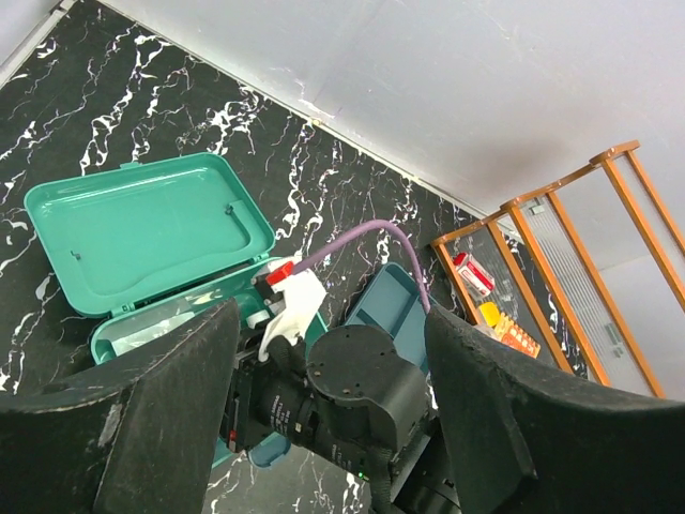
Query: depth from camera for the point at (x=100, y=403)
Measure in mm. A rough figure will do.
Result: 64
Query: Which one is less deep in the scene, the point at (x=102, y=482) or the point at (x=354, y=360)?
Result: point at (x=102, y=482)
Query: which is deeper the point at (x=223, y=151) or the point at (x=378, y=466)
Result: point at (x=223, y=151)
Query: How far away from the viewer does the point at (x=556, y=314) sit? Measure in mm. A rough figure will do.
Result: 883
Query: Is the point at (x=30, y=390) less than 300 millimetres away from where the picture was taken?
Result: nope
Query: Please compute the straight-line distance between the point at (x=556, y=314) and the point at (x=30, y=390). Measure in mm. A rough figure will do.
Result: 905
